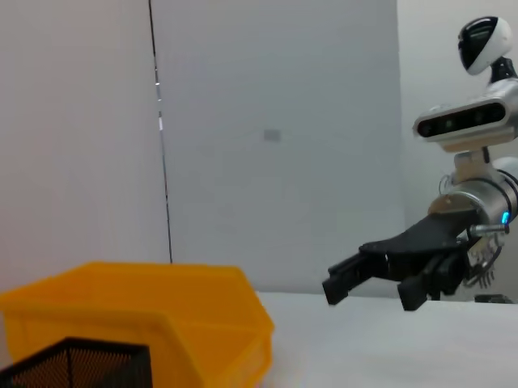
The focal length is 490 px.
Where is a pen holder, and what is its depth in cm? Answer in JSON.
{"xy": [82, 364], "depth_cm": 35.4}
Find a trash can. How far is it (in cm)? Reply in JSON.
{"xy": [161, 316], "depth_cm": 36.7}
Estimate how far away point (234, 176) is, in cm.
82.2
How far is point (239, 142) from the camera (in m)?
0.813
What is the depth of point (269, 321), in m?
0.486
